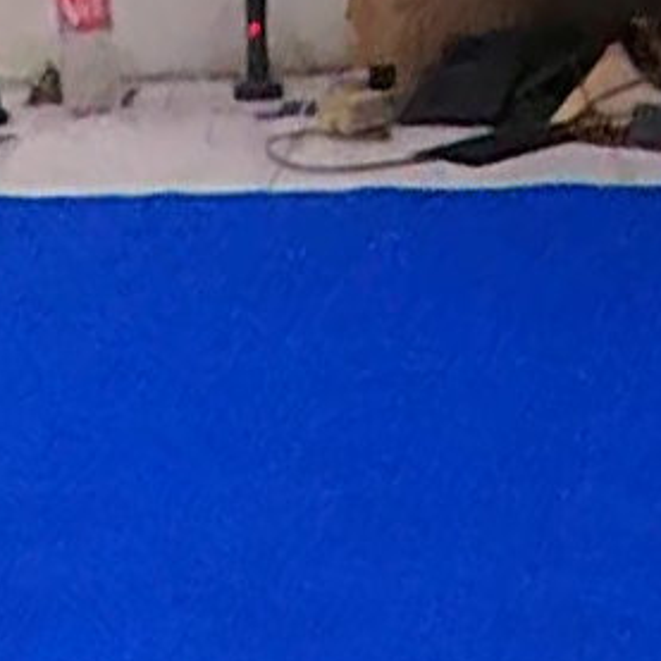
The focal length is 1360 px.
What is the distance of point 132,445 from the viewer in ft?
6.142

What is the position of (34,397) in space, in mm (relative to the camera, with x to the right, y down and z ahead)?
(-429, 95, 1939)

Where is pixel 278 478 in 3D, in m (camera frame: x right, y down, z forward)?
(-0.067, 0.191, 1.749)

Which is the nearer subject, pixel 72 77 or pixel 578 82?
pixel 578 82

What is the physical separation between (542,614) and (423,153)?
0.538 m

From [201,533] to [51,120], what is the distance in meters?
0.590

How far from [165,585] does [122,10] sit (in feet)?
2.610

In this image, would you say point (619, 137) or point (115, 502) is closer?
point (619, 137)

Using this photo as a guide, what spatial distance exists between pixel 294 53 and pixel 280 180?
286 mm

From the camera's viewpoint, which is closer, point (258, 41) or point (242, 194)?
point (242, 194)

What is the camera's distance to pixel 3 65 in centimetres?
184.7

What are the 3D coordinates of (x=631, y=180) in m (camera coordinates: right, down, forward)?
(0.300, -0.149, 1.425)

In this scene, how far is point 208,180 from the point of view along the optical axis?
1.729m

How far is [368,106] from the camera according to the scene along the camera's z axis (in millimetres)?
1738

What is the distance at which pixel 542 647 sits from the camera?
1481 mm

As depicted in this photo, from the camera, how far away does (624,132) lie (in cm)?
153.4

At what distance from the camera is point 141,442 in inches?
73.58

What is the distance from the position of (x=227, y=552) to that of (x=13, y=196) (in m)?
0.578

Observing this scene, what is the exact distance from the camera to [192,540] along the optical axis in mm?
1831

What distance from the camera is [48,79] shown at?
181.6 cm

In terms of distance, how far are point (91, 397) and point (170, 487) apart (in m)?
0.179
